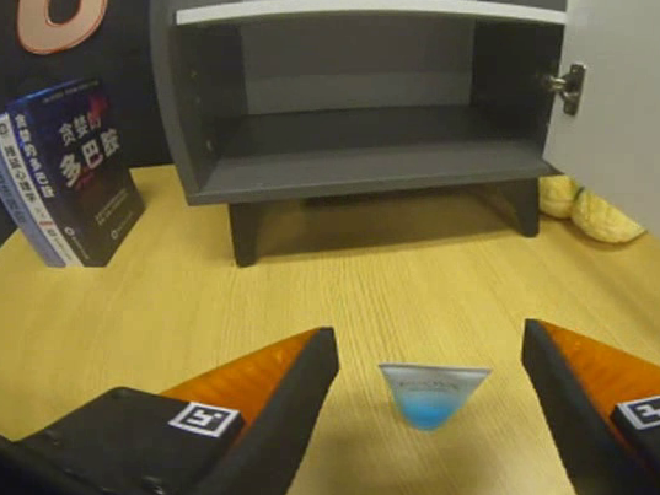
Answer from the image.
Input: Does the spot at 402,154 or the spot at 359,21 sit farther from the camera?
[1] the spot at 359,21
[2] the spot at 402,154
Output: [1]
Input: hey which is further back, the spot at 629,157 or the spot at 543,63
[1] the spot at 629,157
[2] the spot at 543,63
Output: [2]
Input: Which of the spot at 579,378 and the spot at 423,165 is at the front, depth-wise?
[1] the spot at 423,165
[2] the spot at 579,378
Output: [2]
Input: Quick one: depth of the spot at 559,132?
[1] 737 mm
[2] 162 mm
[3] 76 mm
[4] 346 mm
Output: [4]
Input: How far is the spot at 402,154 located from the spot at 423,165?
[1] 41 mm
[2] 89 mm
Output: [1]
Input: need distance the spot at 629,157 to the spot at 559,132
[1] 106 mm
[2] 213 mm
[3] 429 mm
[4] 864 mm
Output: [1]
